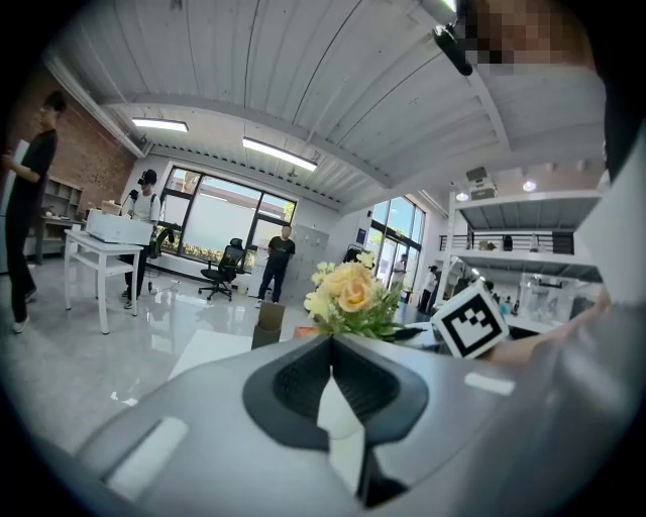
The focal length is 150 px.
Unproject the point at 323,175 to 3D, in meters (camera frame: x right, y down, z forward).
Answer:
(-0.068, -1.721, 2.924)

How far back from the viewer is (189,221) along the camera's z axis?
2870mm

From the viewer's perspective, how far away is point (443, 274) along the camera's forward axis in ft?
3.402

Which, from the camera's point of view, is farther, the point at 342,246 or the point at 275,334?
the point at 342,246

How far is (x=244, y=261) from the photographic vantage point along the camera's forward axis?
3.491 meters

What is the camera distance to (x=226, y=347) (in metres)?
0.390

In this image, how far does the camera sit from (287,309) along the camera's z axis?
2.847m

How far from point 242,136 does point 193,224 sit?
2.350 meters

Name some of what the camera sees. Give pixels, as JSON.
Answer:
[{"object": "flowers", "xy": [348, 293]}]

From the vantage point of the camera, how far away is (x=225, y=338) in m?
0.433

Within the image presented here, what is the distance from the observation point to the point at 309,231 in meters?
3.417

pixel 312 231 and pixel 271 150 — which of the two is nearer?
pixel 271 150

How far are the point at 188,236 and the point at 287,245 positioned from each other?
259.3cm

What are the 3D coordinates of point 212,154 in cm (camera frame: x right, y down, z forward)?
(-258.8, -234.5, 258.0)

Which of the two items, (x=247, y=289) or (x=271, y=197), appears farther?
(x=271, y=197)

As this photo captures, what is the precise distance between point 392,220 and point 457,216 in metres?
3.023

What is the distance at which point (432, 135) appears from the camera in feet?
4.306

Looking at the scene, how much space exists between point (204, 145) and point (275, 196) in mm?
2038
